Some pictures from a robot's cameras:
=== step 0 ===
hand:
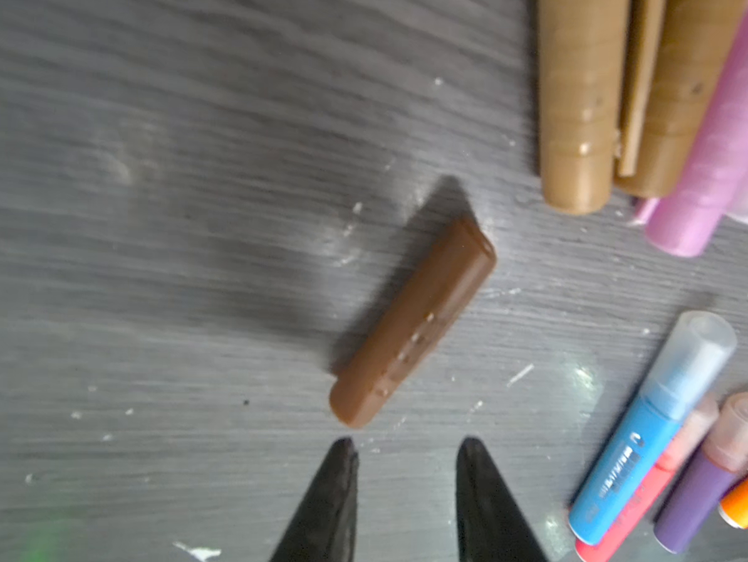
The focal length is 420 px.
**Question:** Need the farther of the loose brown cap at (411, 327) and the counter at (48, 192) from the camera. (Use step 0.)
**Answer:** the loose brown cap

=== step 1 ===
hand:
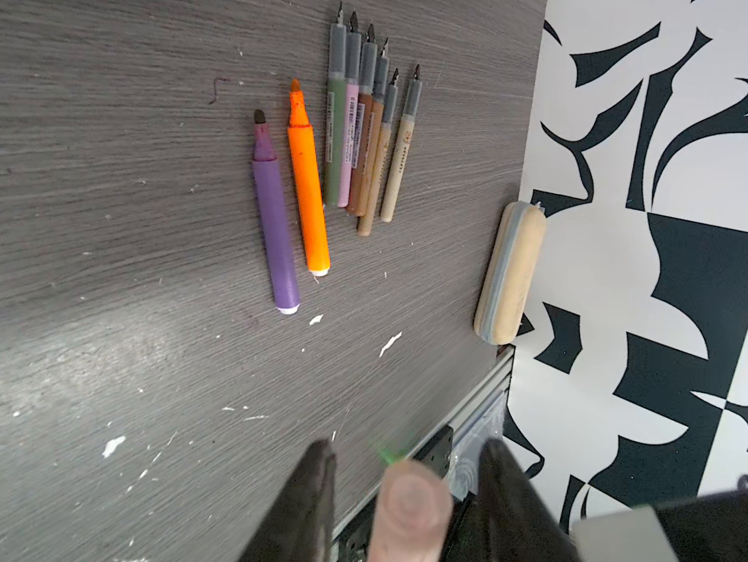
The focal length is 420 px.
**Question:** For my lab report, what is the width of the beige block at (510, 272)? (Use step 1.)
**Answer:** 5.9 cm

